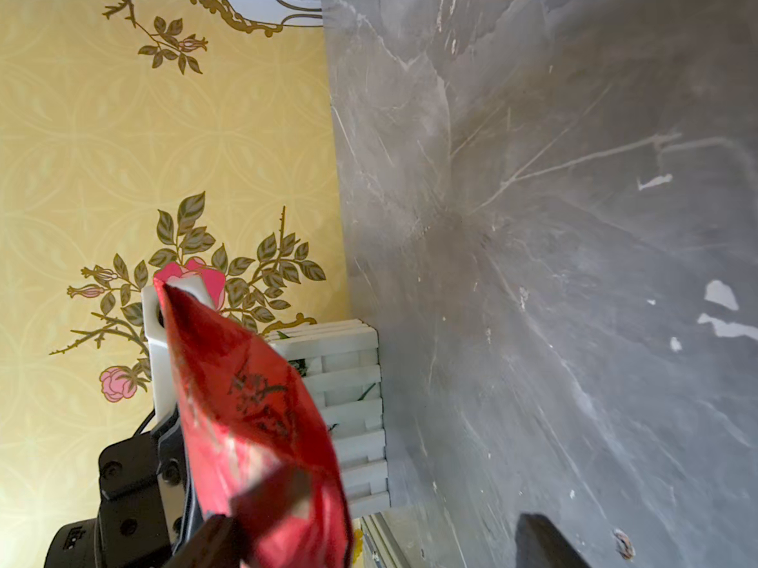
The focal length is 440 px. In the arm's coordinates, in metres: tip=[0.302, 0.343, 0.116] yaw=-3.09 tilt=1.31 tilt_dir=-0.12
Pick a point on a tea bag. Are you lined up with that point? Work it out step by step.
Tea bag: at (259, 437)
Going straight down, the gripper lands at: (371, 537)
Error right in the picture ≈ -0.007 m
Error up in the picture ≈ 0.022 m
Picture right, in the arm's axes = (cos(yaw), sin(yaw)) = (cos(-3.09), sin(-3.09)) = (-0.999, -0.052)
Picture up, in the arm's axes = (-sin(yaw), cos(yaw)) = (0.052, -0.999)
Move = error right × picture right + error up × picture up = -0.007 × (-0.999, -0.052) + 0.022 × (0.052, -0.999) = (0.008, -0.022) m
New position = tip + move = (0.302, 0.343) + (0.008, -0.022) = (0.310, 0.321) m
Length of the move = √(0.008² + (-0.022)²) = 0.023 m
Lined up (within 0.02 m)? 0.023 ≥ 0.02, so no
